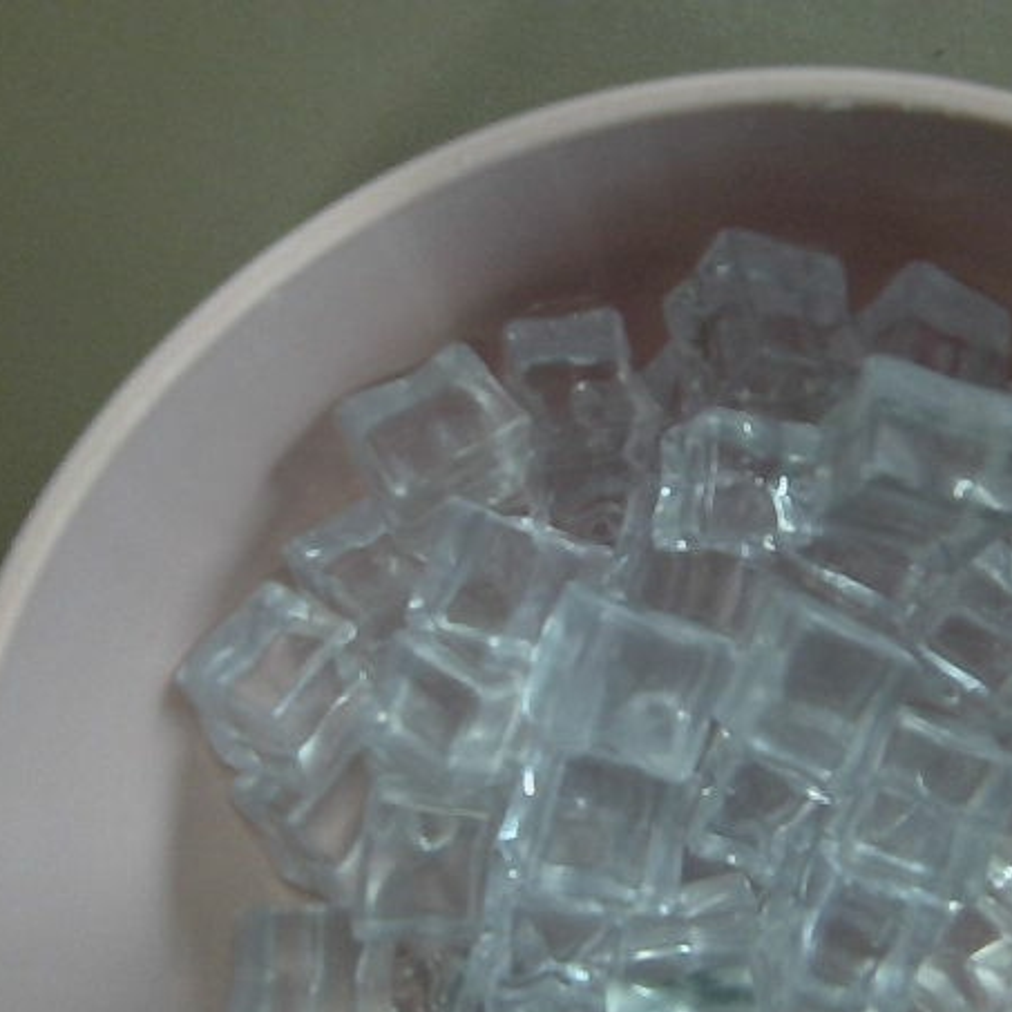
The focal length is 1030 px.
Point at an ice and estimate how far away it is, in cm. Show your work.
Location: (436, 434)
Opposite edges: (369, 480), (517, 406)
Size in pixels = √((517 − 369)² + (480 − 406)²) = 165 px
Actual size ≈ 2.6 cm
Depth = focal length × actual size / size in pixels = 1030 × 2.6 / 165 = 16.2 cm
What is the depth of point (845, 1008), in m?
0.164
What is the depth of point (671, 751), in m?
0.157
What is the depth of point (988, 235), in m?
0.139
